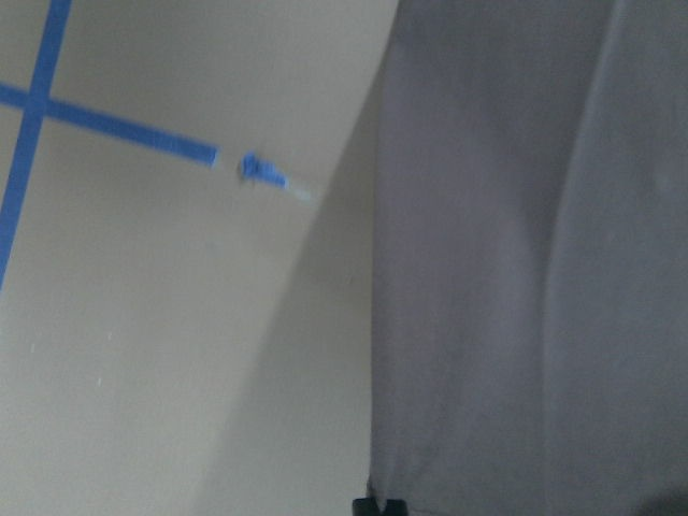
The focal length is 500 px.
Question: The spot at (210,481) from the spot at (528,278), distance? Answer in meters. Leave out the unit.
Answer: 0.203

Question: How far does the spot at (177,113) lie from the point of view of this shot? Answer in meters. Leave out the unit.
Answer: 0.257

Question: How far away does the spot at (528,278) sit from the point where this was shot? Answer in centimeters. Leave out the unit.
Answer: 25.6

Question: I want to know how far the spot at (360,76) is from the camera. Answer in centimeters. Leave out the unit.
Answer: 25.8

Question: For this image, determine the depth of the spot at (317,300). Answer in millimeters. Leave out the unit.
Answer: 268

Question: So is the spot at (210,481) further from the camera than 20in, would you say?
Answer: no

